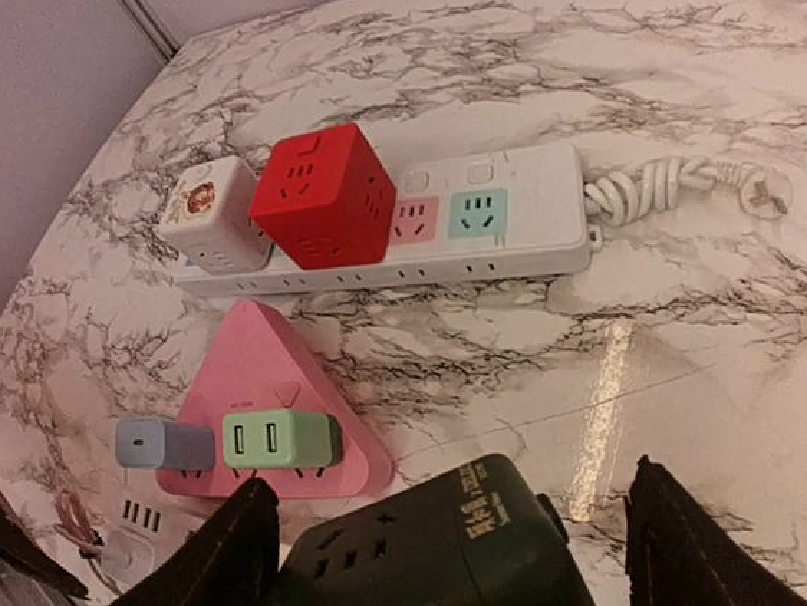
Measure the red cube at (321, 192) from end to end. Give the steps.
True span ≈ 7.8 cm
Endpoints: (316, 133), (329, 266)
Apparent span = √((329 − 316)² + (266 − 133)²) = 134 px
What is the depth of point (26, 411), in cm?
37.0
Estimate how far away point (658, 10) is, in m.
0.390
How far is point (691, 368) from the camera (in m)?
0.229
